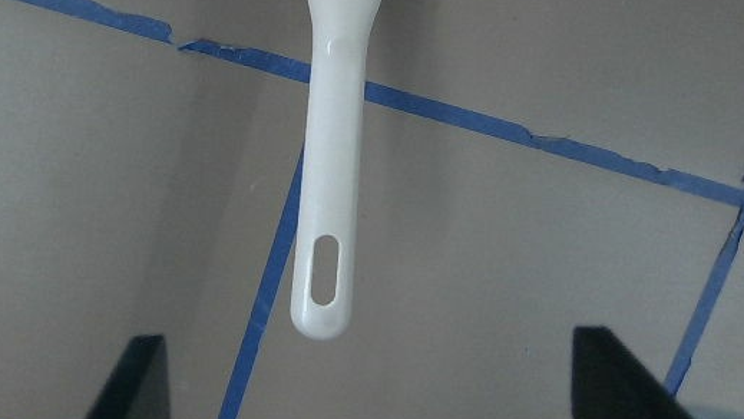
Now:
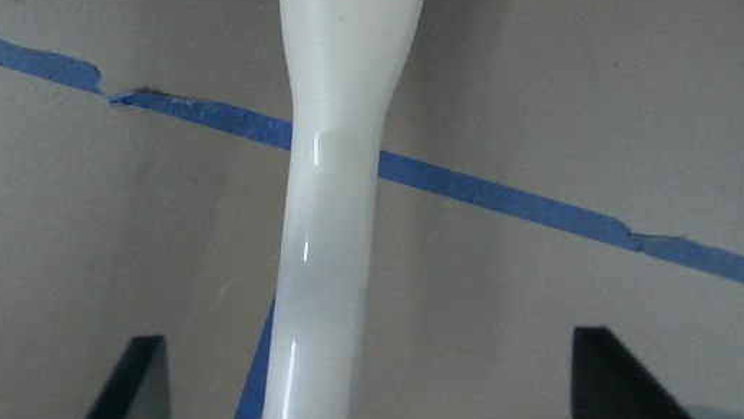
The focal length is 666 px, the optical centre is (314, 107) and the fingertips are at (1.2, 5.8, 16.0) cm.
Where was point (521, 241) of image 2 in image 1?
[459, 143]
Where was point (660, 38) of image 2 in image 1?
[541, 0]
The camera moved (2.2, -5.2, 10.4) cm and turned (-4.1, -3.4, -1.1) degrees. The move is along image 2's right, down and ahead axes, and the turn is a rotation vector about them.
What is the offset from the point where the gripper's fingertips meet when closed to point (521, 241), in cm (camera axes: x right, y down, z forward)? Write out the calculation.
In image 1: (459, 143)
Lens distortion: small
With the camera's turn undone = (459, 143) rotated by (4.1, 3.4, 1.1) degrees = (500, 99)
Disparity in y = 99 - 241 = -142 px
Pixels from centre = 99 - 107 = -8 px
Depth = (focal length · move down - pixels from centre · move ahead) / disparity = (666 · (-5.2) - (-8) · 10.4) / (-142) = (-3463.2 - (-83.2)) / (-142) = -3380 / (-142) = 23.8 cm
Right of the camera = (x - centre x) · depth / focal length = (521 - 314) · 23.8 / 666 = 7.4 cm
Down from the camera = (y - centre y) · depth / focal length = (241 - 107) · 23.8 / 666 = 4.8 cm
Offset = (right, down, depth) - fingertips = (7.4, 4.8, 23.8) - (1.2, 5.8, 16.0) = (6.2, -1.0, 7.8) cm
Between the fingers? no
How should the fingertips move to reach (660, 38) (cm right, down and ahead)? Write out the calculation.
In image 1: (541, 0)
Lens distortion: small
With the camera's turn undone = (541, 0) rotated by (4.1, 3.4, 1.1) degrees = (592, -48)
Disparity in y = -48 - 38 = -86 px
Pixels from centre = -48 - 107 = -155 px
Depth = (focal length · move down - pixels from centre · move ahead) / disparity = (666 · (-5.2) - (-155) · 10.4) / (-86) = (-3463.2 - (-1612)) / (-86) = -1851.2 / (-86) = 21.5 cm
Right of the camera = (x - centre x) · depth / focal length = (660 - 314) · 21.5 / 666 = 11.2 cm
Down from the camera = (y - centre y) · depth / focal length = (38 - 107) · 21.5 / 666 = -2.2 cm
Offset = (right, down, depth) - fingertips = (11.2, -2.2, 21.5) - (1.2, 5.8, 16.0) = (10.0, -8.0, 5.5) cm
Between the fingers? no
